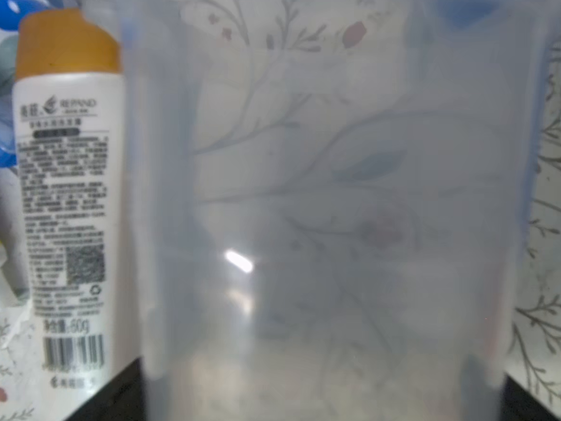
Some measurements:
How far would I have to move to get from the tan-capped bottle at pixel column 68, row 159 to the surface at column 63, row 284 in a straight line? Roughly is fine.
Around 0.04 metres

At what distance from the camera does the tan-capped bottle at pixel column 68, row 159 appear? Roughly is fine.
Around 0.12 metres

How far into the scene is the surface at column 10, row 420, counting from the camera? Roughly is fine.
Around 0.14 metres

